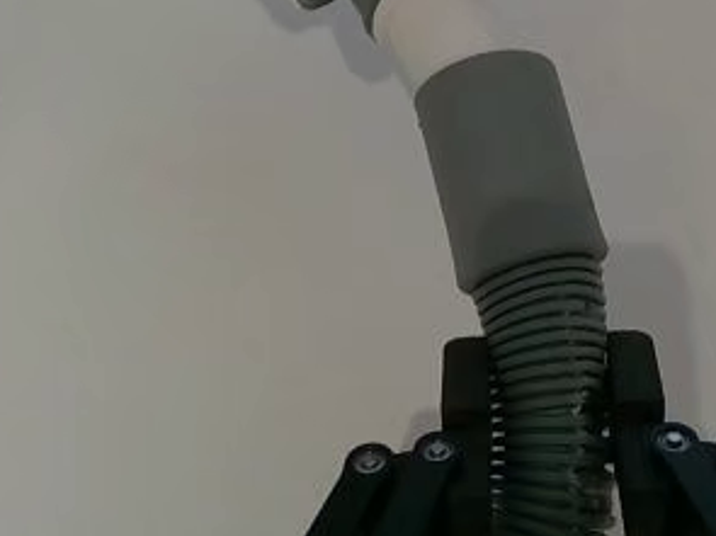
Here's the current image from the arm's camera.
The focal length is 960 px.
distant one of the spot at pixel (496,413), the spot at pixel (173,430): the spot at pixel (173,430)
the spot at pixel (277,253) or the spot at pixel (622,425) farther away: the spot at pixel (277,253)
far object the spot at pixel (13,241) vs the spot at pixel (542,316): the spot at pixel (13,241)
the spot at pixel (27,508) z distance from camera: 22.9 cm
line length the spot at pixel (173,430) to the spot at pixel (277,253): 5.0 cm
